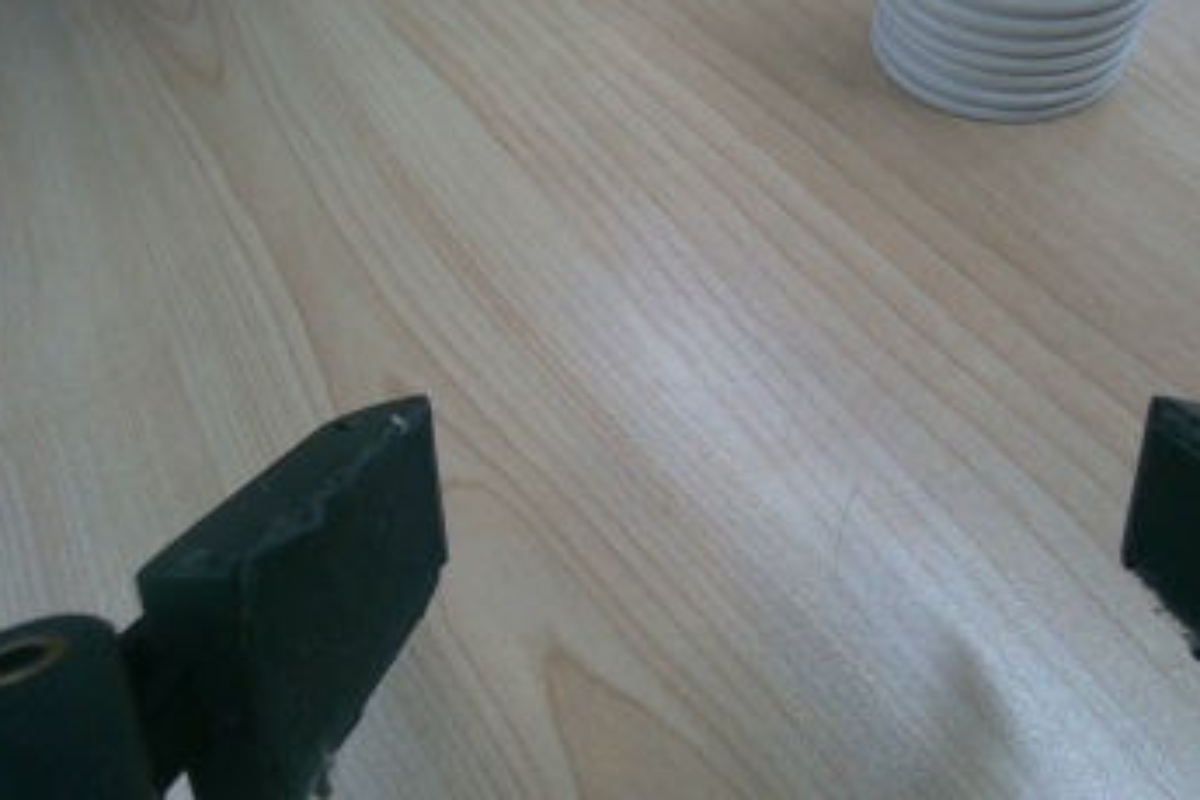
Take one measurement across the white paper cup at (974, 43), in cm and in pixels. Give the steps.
True size ≈ 6.6 cm
Edges: (874, 43), (1135, 43)
Apparent size = 1135 - 874 = 261 px
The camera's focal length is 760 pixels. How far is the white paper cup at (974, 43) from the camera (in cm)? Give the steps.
Distance = focal length * true size / apparent size = 760 * 6.6 / 261 = 19.2 cm
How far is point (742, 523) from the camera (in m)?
0.15
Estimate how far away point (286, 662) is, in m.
0.06
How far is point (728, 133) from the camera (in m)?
0.21
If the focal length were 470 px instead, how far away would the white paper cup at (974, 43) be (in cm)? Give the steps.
Distance = focal length * true size / apparent size = 470 * 6.6 / 261 = 11.9 cm
